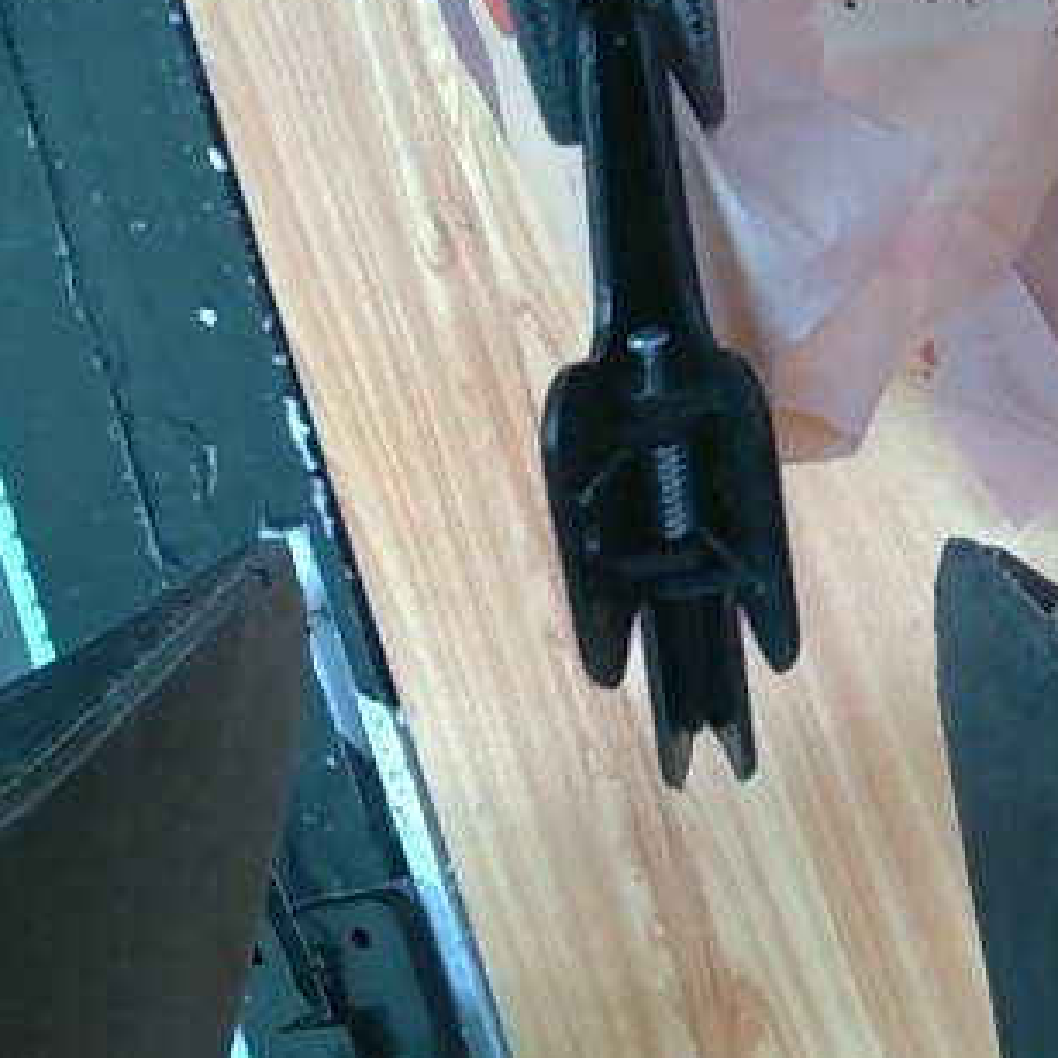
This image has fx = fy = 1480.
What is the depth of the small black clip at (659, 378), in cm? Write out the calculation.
True size ≈ 2.1 cm
Edges: (548, 395), (749, 365)
Apparent size = √((749 − 548)² + (395 − 365)²) = 203 px
Distance from the camera = focal length × true size / apparent size = 1480 × 2.1 / 203 = 15.3 cm
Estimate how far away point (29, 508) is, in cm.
45.6
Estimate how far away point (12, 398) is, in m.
0.454
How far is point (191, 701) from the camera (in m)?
0.113
